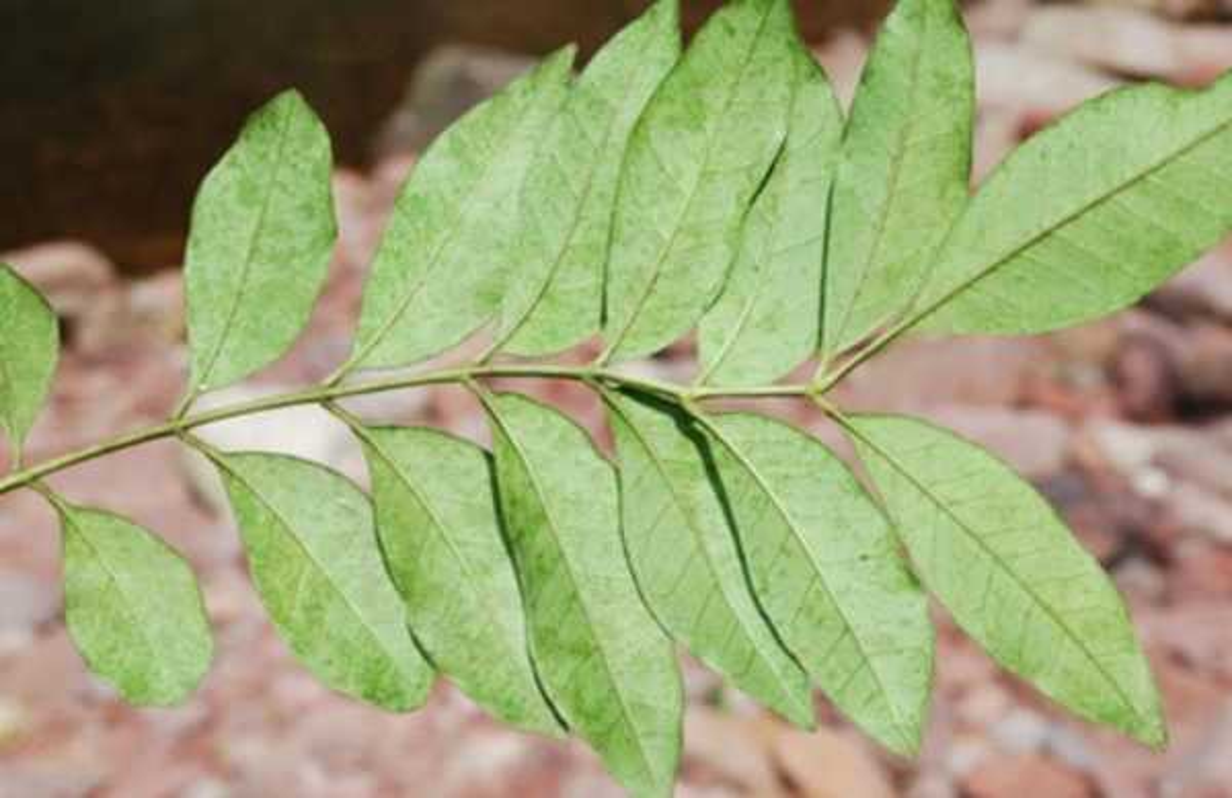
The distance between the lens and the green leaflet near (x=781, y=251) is 49.3 centimeters.
